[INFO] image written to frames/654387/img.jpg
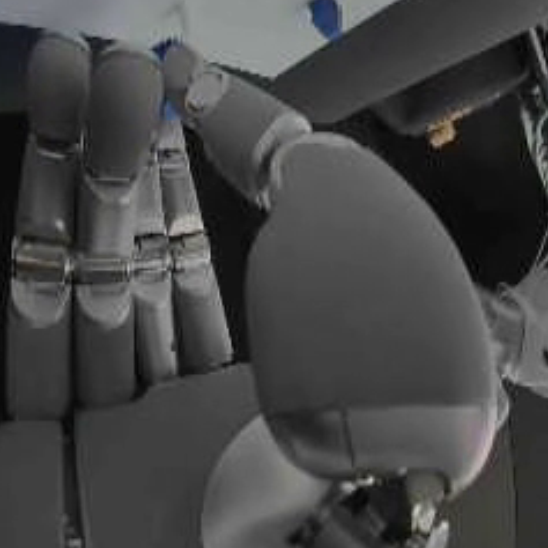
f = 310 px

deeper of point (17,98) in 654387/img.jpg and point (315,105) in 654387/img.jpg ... point (315,105) in 654387/img.jpg
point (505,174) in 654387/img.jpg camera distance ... 229 centimetres
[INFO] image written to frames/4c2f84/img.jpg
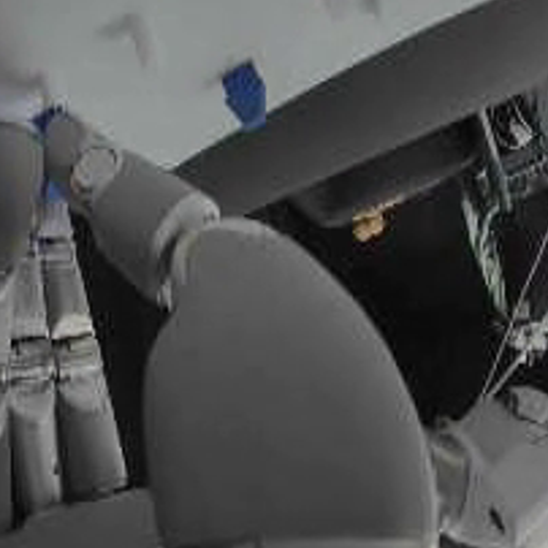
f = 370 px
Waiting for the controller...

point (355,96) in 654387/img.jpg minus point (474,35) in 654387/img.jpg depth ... 13 centimetres
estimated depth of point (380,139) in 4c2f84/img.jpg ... 52 centimetres
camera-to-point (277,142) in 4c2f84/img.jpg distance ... 34 centimetres
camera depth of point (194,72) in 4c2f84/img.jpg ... 16 centimetres
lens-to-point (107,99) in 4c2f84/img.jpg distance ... 15 centimetres
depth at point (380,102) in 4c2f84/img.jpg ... 34 centimetres
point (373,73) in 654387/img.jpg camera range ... 40 centimetres
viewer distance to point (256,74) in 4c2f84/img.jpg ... 17 centimetres
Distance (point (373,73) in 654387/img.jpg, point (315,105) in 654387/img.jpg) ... 10 centimetres
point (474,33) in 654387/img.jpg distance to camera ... 36 centimetres
